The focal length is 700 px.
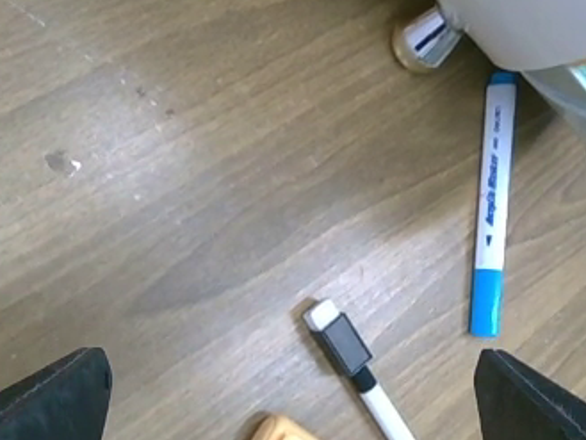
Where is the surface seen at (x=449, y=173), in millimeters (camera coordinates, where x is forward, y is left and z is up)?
(317, -71, 21)

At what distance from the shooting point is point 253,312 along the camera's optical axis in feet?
0.88

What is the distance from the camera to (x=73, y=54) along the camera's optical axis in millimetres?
250

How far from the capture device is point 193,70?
268mm

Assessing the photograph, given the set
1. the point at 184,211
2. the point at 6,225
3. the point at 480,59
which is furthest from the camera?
the point at 480,59

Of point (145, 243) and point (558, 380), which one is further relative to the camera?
point (558, 380)

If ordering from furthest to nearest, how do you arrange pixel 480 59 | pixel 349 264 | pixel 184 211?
pixel 480 59
pixel 349 264
pixel 184 211

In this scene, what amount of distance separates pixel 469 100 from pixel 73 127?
0.585 ft

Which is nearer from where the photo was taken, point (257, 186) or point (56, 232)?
point (56, 232)

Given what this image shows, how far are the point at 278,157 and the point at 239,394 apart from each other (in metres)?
0.09

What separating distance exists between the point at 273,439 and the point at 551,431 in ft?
0.54

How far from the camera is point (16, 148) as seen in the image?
238 mm

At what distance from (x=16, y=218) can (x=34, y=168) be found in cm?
1.8

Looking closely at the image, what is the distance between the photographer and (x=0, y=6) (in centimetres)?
24.1

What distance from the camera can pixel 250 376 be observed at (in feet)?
0.87

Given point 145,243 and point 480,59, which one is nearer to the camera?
point 145,243

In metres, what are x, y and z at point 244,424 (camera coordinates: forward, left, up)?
(0.261, 0.018, -0.078)

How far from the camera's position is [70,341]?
0.24 m

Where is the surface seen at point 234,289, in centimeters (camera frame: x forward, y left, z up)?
(26.5, 2.2, -2.7)

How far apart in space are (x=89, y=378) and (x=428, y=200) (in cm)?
20.4

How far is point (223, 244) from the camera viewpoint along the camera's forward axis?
0.871ft

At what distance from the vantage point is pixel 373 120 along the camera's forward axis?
11.87 inches

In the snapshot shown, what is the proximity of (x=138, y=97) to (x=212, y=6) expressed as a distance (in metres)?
0.05
